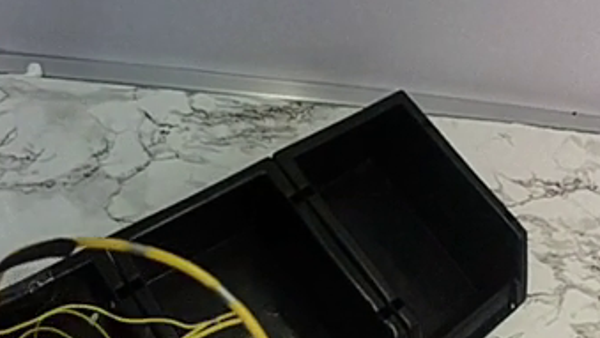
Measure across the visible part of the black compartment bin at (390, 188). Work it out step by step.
Real size: about 17.9 cm
Edge pixels: (352, 117), (485, 333)
Size in the image = sqrt((485 - 352)^2 + (333 - 117)^2) = 254 px
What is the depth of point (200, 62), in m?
0.527
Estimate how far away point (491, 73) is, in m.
0.547
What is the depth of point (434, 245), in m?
0.456
